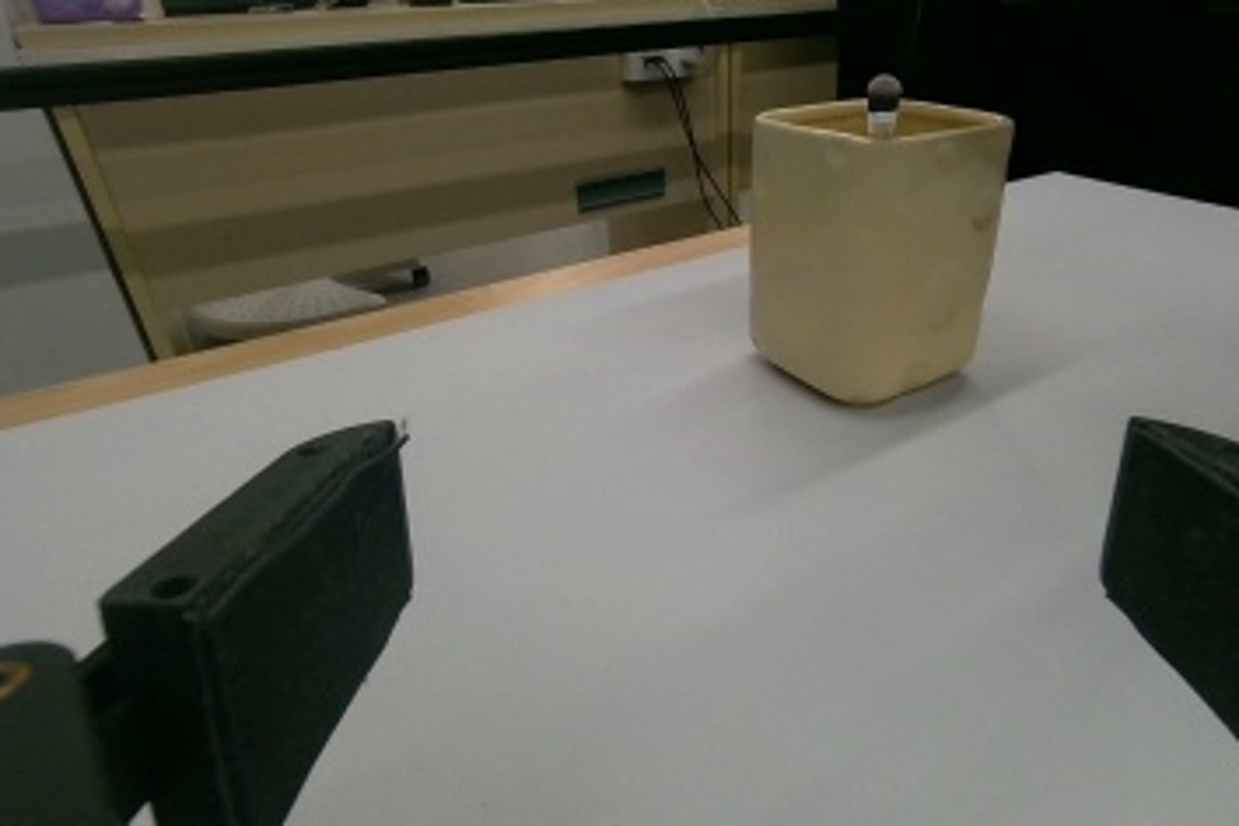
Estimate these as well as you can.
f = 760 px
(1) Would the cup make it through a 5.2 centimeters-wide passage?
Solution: No.
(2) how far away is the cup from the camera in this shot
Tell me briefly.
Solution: Approximately 28.0 centimeters.
